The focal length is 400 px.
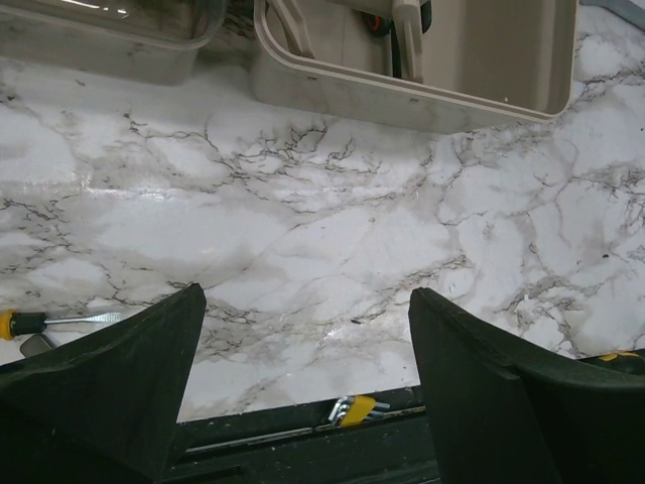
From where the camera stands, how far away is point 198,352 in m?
0.29

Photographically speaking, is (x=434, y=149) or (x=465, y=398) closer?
(x=465, y=398)

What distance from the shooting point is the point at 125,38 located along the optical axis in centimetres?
18.3

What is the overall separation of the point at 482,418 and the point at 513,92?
29.0cm

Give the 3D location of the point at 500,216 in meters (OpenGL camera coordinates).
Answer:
(0.172, 0.030, -0.387)

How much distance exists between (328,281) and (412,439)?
171 millimetres

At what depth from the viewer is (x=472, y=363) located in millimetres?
88

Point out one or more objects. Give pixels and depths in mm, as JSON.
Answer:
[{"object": "yellow-handled screwdriver", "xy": [30, 323], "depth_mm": 243}, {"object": "toolbox", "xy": [403, 96], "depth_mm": 239}]

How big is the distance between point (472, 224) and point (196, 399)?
0.933 ft

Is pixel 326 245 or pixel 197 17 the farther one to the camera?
pixel 326 245

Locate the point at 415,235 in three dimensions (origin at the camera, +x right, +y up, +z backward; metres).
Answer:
(0.081, 0.010, -0.354)

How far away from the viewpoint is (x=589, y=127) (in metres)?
0.43

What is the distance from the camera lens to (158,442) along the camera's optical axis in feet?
0.35

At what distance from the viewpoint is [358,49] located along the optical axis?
1.059 ft

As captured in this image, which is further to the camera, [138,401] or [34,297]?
[34,297]

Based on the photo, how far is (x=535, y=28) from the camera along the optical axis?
11.32 inches

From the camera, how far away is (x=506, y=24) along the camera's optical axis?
31.2 centimetres

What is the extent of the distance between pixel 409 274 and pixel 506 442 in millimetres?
283
